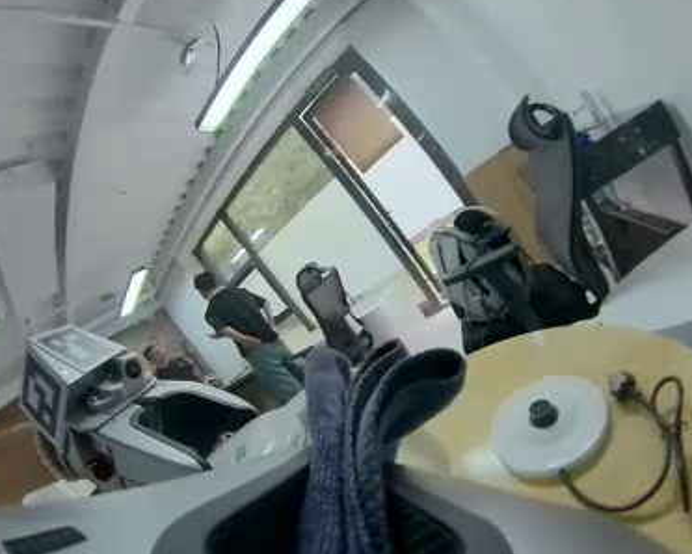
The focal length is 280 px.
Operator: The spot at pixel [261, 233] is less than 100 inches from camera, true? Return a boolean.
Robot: False
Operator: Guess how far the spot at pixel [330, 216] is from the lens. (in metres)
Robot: The spot at pixel [330, 216] sits about 3.025 metres away.
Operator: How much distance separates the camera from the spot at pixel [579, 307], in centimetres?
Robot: 80.6 centimetres or so.
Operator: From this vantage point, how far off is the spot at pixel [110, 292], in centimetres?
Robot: I'd say 346.2 centimetres.
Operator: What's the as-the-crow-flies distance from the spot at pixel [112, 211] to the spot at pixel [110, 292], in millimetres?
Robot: It comes to 1826 millimetres.
